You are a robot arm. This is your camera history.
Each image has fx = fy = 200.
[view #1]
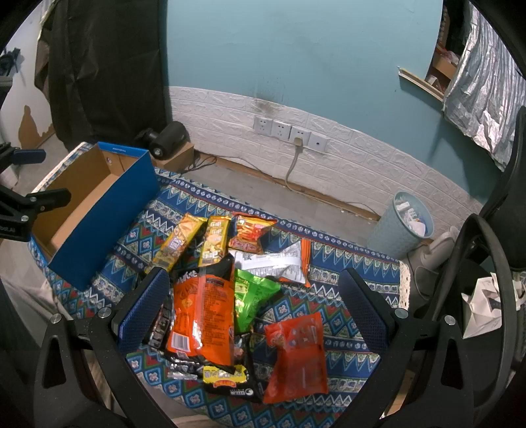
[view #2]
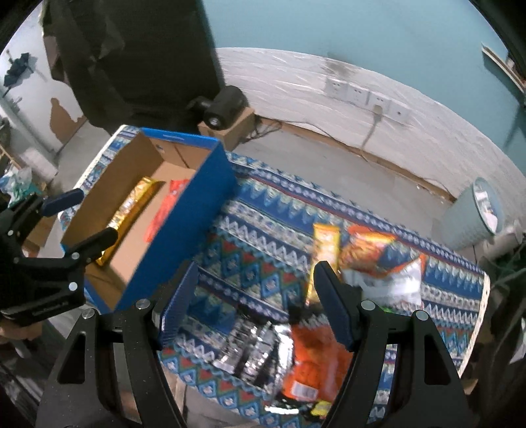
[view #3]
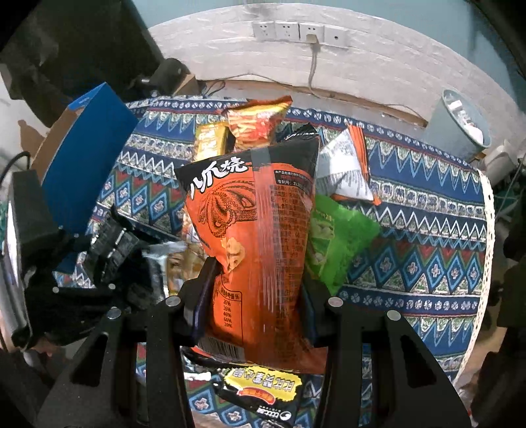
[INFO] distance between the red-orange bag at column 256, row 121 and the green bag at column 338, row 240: 13 cm
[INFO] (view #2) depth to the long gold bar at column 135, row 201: 35 cm
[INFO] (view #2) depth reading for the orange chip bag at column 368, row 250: 24 cm
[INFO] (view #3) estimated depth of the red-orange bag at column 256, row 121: 18 cm
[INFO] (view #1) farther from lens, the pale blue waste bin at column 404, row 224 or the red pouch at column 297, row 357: the pale blue waste bin
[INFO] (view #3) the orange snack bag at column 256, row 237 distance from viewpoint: 9 cm
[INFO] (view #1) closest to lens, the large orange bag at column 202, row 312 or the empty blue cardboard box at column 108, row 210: the large orange bag
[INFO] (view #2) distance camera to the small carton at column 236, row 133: 86 cm
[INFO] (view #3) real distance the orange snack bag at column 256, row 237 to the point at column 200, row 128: 19 cm
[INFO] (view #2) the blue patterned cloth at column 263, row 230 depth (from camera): 32 cm
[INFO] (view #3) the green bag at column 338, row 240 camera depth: 15 cm
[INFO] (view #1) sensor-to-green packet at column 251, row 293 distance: 28 cm
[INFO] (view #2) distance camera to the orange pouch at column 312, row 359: 17 cm
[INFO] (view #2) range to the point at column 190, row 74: 64 cm
